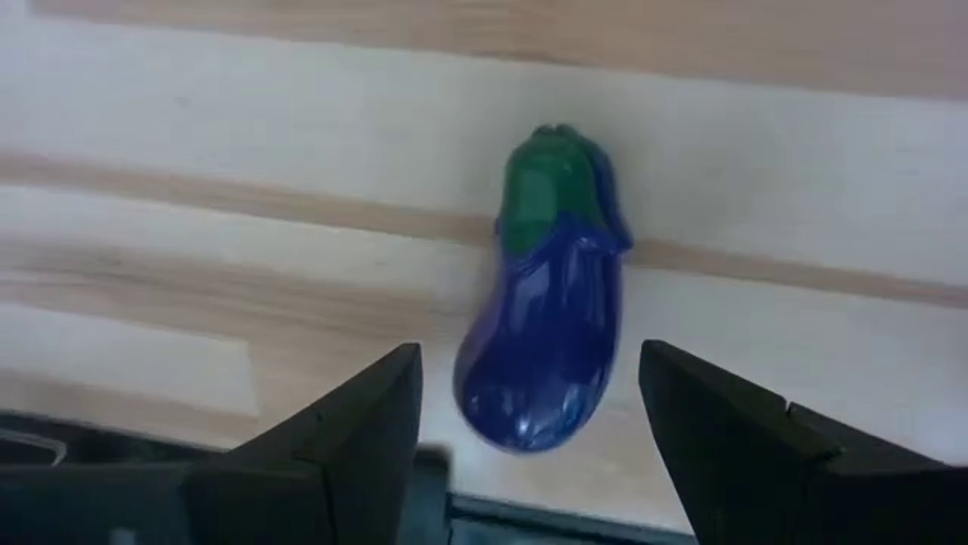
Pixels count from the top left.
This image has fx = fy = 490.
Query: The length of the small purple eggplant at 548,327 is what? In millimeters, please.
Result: 70
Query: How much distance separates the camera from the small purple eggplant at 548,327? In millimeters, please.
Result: 101
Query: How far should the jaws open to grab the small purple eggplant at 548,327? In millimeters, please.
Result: 27
